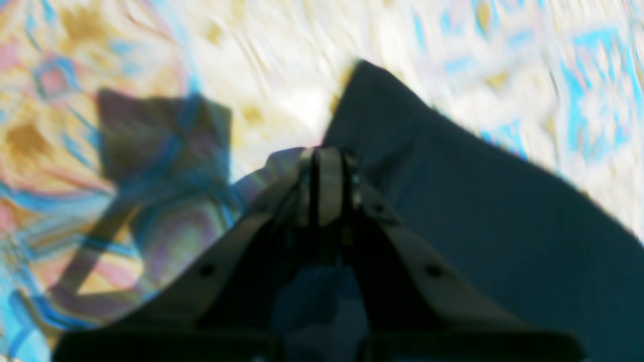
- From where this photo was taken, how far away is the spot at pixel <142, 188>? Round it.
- Depth: 4 in.
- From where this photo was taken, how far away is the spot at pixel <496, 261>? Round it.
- Depth: 7 in.
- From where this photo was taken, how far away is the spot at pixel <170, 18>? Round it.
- Depth: 4 in.
